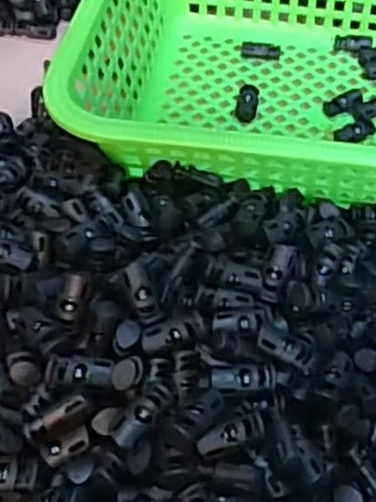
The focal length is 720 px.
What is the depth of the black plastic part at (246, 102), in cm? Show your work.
Opposite edges: (250, 84), (243, 124)
Physical span ≈ 2.6 cm
Span in pixels = √((250 - 243)² + (124 - 84)²) = 41 px
Distance = focal length × physical span / span in pixels = 720 × 2.6 / 41 = 45.7 cm
